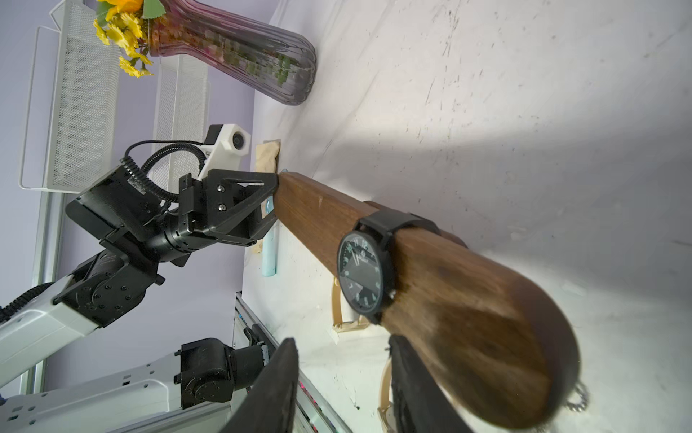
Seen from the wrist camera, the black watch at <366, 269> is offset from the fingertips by 1.2 centimeters to the right.
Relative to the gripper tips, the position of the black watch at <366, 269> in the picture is higher.
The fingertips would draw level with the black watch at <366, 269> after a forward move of 3.6 centimeters.
